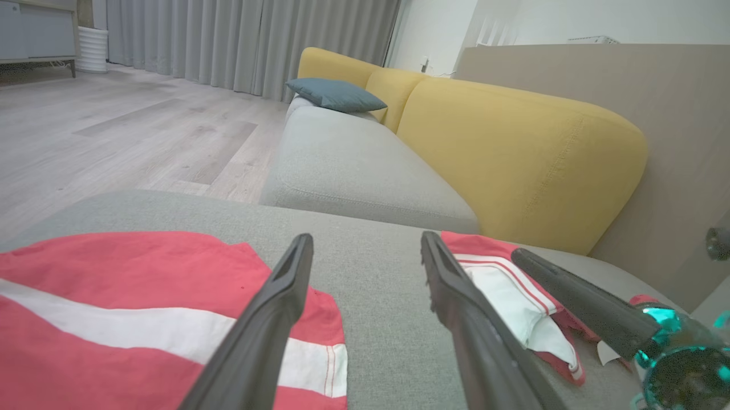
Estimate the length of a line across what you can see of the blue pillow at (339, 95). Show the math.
Real size ≈ 64.8 cm
Endpoints: (286, 83), (386, 106)
Apparent size = √((386 − 286)² + (106 − 83)²) = 103 px
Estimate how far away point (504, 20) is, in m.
1.624
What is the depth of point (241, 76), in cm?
322.0
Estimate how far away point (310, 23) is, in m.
3.110
